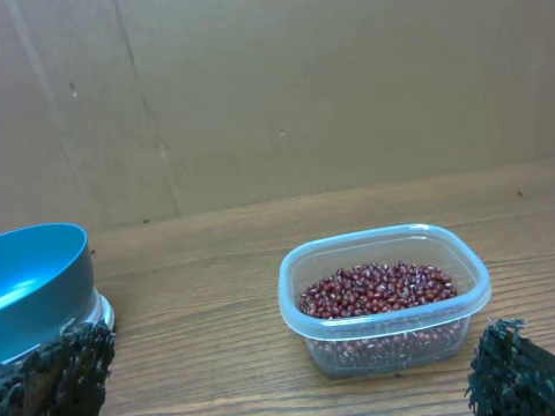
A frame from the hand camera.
Say the depth of pixel [540, 250].
A. 218 millimeters
B. 394 millimeters
Answer: B
How far off is pixel [483, 370] from whoever took this picture?
A. 9 millimeters
B. 90 millimeters
C. 41 millimeters
D. 19 millimeters
Answer: B
please estimate depth for pixel [35, 116]
A. 284 millimeters
B. 403 millimeters
C. 573 millimeters
Answer: C
Camera-to-pixel [239, 197] range?
A. 327 millimeters
B. 169 millimeters
C. 635 millimeters
D. 1230 millimeters
Answer: C
What depth does the camera see pixel [280, 234] at?
A. 530 millimeters
B. 319 millimeters
Answer: A
ok so pixel [502, 319] and pixel [253, 257], which one is further away from the camera in this shot
A. pixel [502, 319]
B. pixel [253, 257]
Answer: B
Say how far pixel [253, 257] is from pixel [280, 234].
A. 61 millimeters
B. 96 millimeters
C. 151 millimeters
Answer: A
